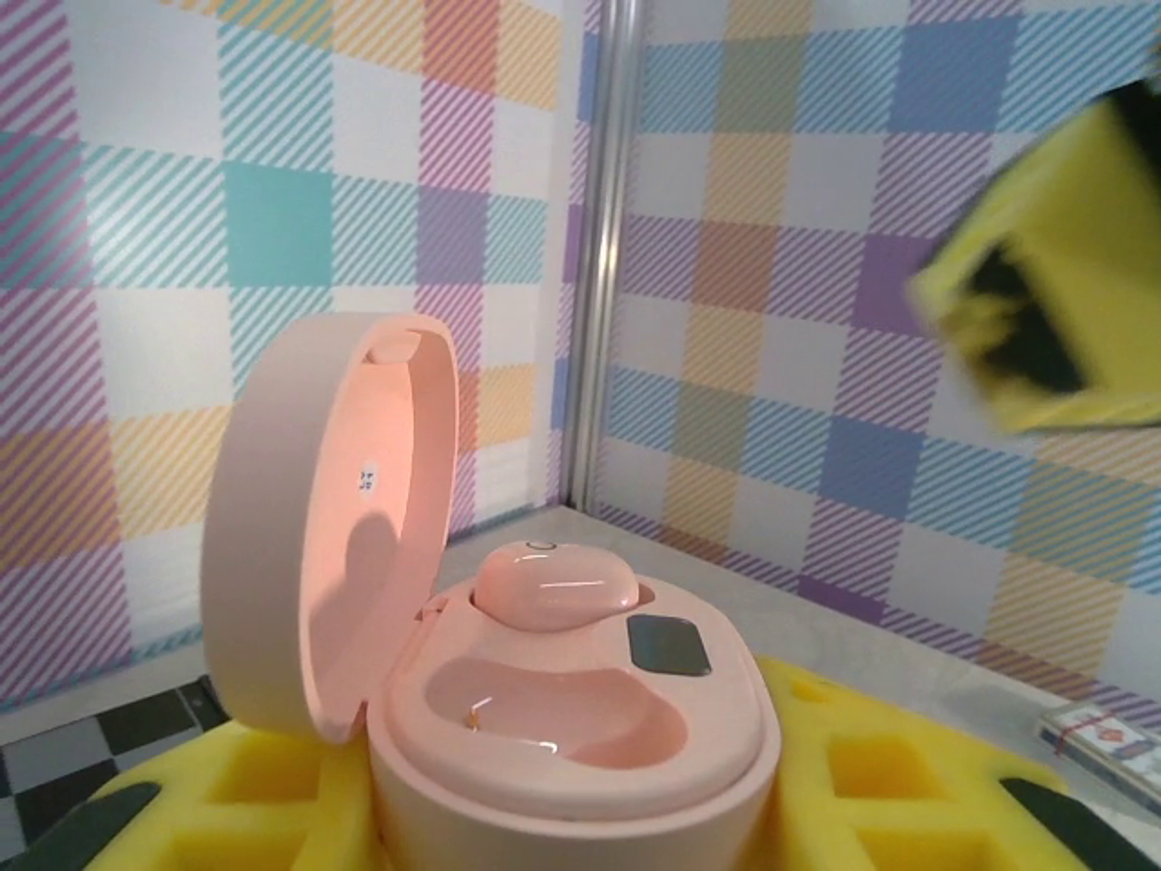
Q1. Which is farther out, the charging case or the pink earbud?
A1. The pink earbud.

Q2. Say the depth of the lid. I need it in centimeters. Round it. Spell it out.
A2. Eight centimetres.

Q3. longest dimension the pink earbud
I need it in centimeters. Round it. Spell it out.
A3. Two centimetres.

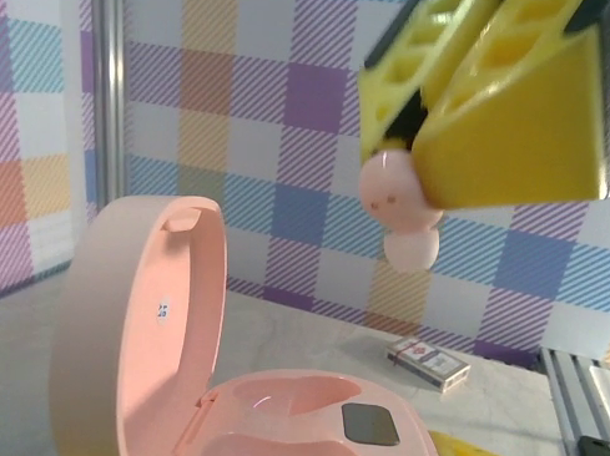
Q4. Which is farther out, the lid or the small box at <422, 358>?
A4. The small box.

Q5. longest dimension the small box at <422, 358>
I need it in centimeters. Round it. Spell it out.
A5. Nine centimetres.

